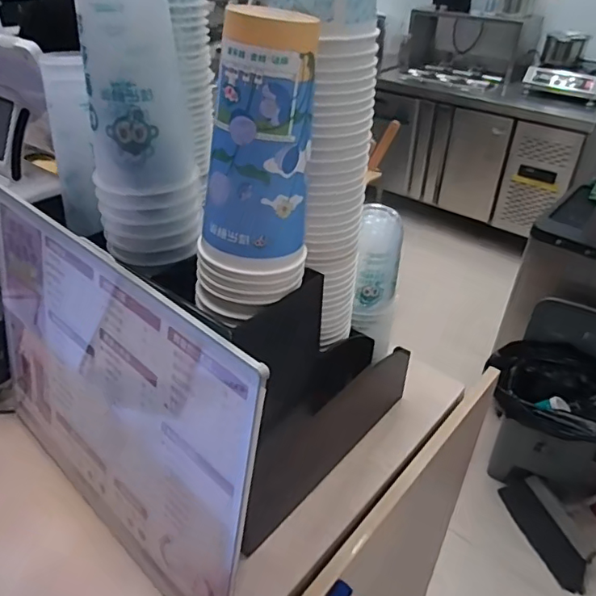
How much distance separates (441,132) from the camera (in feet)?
7.684

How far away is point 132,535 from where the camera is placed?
51.3 cm

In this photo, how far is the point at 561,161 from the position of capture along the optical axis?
205.5cm

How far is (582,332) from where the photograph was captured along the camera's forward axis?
1.388 meters

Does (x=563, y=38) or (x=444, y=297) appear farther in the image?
(x=444, y=297)

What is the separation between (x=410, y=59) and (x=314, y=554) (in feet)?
8.512

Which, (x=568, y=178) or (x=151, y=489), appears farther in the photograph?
(x=568, y=178)

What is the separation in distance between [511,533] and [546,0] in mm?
2188

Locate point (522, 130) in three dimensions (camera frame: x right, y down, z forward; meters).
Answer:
(0.925, -0.691, 2.112)

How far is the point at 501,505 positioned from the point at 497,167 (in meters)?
1.423

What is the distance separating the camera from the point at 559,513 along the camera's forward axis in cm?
134.3

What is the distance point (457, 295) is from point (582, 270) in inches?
43.97

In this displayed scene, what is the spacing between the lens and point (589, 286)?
1.358 metres

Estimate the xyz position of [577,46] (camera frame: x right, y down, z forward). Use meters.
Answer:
(1.165, -1.047, 2.130)

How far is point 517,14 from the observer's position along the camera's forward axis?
7.567 ft

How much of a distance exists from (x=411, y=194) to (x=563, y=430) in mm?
1577

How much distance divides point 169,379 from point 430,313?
7.616 feet

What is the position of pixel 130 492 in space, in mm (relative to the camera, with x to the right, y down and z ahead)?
(-163, 189, 499)

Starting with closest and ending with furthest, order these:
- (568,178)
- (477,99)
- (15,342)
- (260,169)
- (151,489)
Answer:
1. (260,169)
2. (151,489)
3. (15,342)
4. (568,178)
5. (477,99)

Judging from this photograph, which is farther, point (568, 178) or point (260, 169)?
point (568, 178)

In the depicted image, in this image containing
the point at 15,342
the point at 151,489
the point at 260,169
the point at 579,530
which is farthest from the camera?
the point at 579,530

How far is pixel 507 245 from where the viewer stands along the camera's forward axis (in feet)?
7.598

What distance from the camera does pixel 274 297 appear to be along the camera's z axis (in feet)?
1.320
